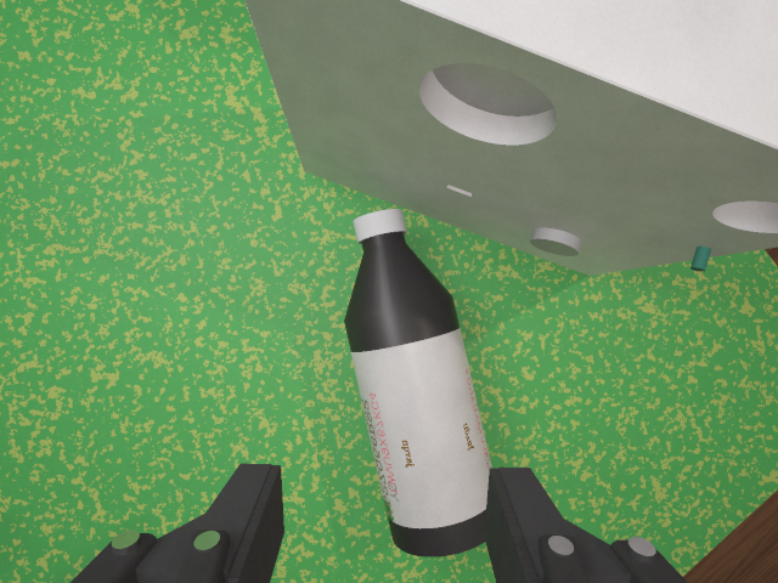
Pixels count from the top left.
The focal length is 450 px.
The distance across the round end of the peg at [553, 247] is 1 inch.
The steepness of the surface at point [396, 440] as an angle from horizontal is 35°.
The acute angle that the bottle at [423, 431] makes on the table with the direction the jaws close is 76°.
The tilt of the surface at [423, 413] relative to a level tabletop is 4°.
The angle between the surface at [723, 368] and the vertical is 90°.
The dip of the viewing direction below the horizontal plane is 85°.
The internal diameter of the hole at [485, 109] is 2 inches.
